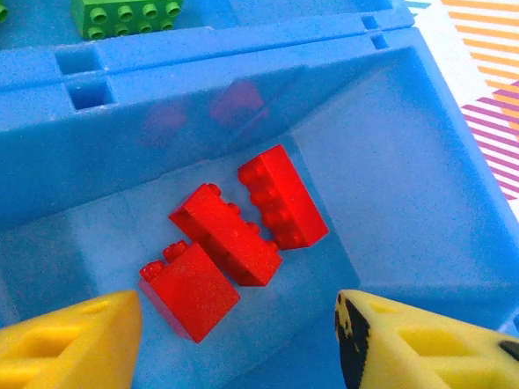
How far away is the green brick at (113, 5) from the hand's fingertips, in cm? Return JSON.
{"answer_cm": 18.3}

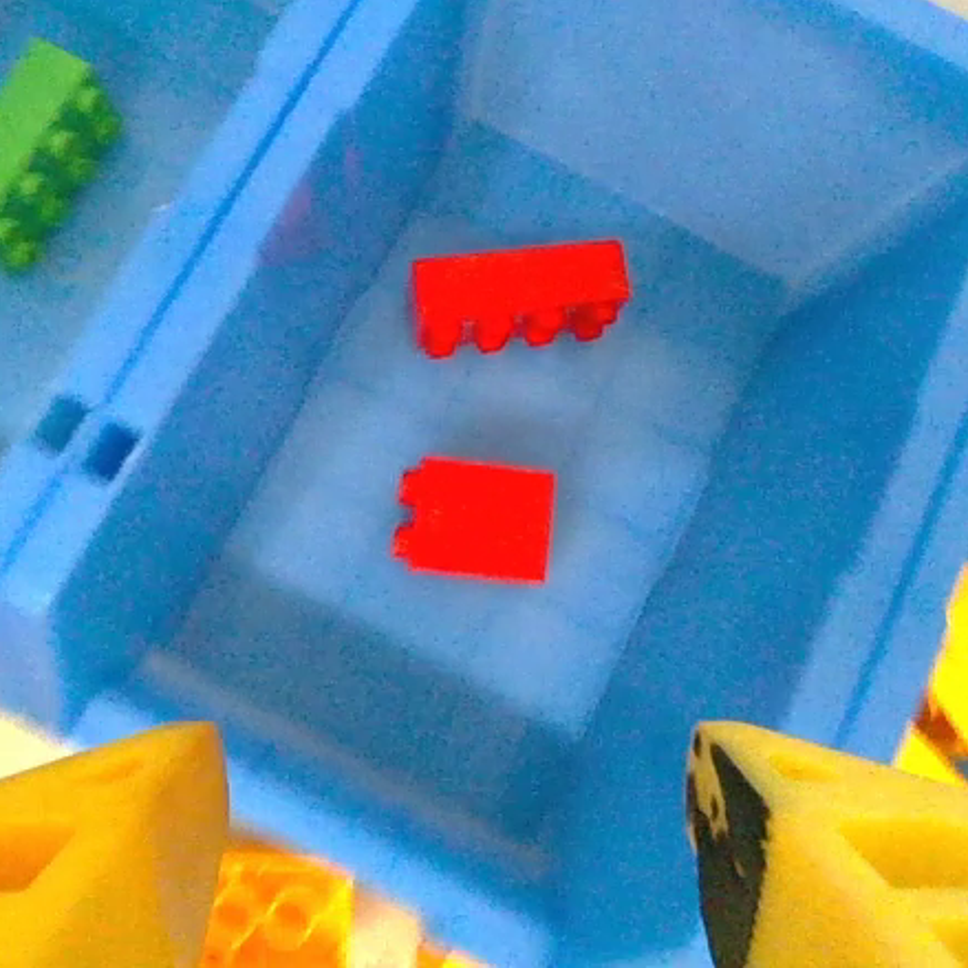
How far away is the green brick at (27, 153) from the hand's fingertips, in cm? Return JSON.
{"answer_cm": 23.0}

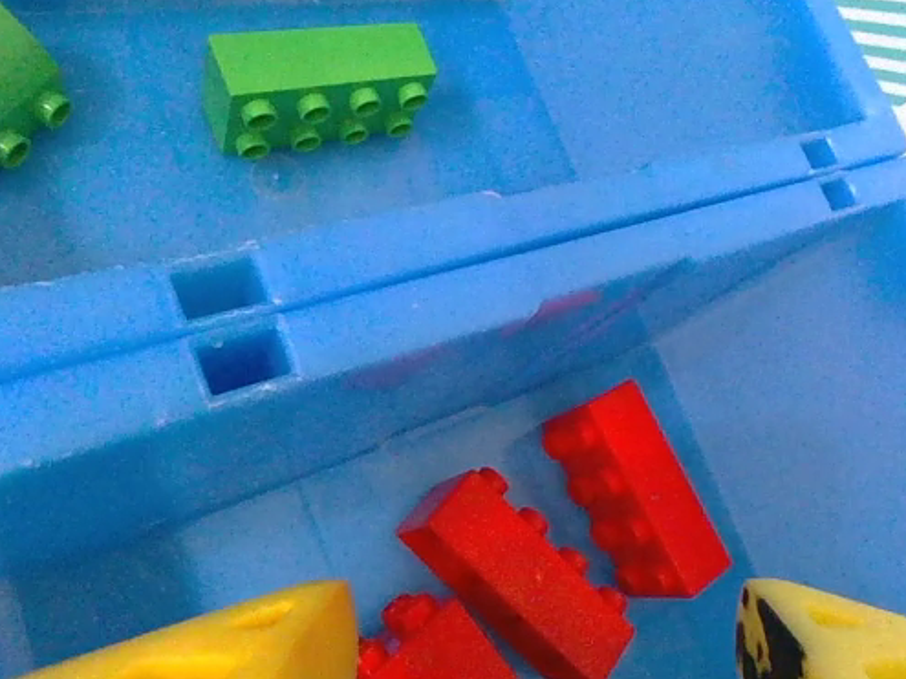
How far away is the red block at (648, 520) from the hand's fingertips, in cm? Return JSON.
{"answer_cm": 11.9}

